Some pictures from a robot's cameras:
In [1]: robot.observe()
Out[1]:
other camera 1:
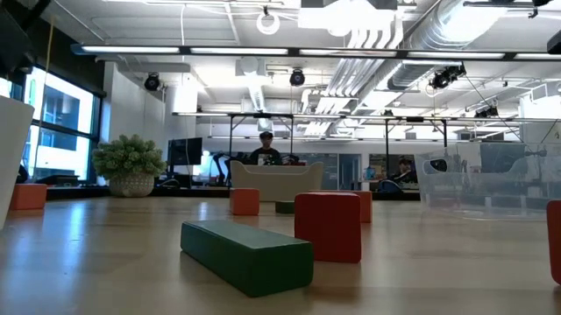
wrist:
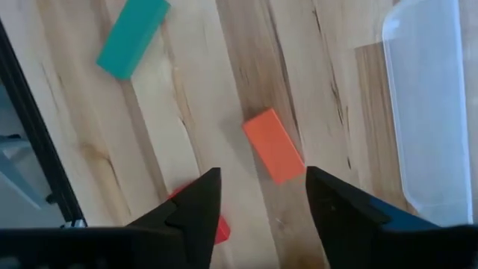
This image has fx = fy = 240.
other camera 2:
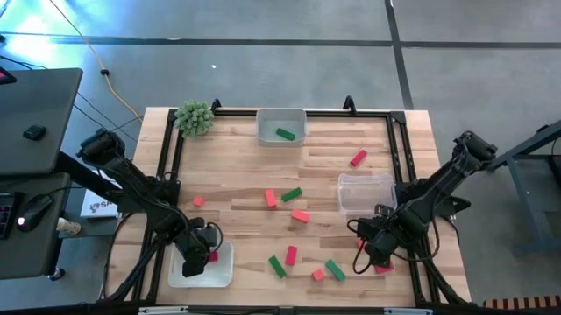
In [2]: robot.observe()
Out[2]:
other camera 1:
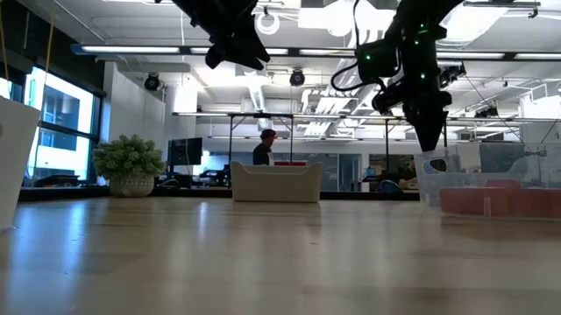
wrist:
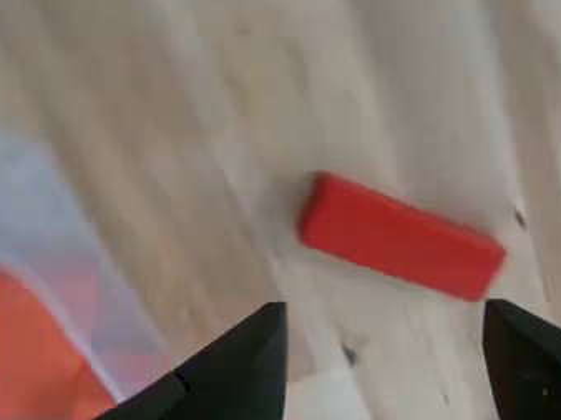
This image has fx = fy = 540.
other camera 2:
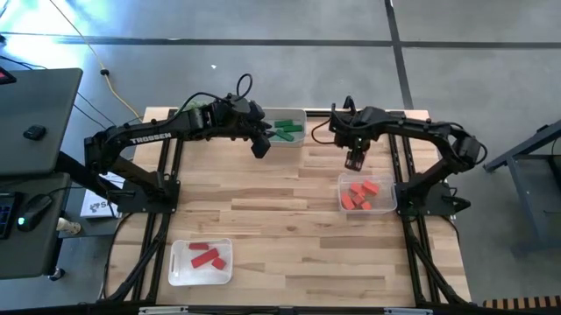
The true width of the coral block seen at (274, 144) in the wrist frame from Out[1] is 2.9 centimetres.
